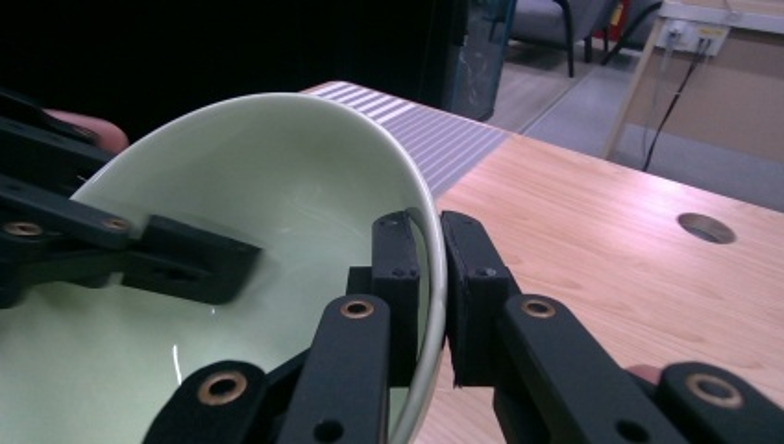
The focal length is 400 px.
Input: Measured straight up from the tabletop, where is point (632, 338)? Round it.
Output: 0.00 m
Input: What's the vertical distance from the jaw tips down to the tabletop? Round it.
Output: 0.15 m
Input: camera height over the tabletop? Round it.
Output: 0.22 m
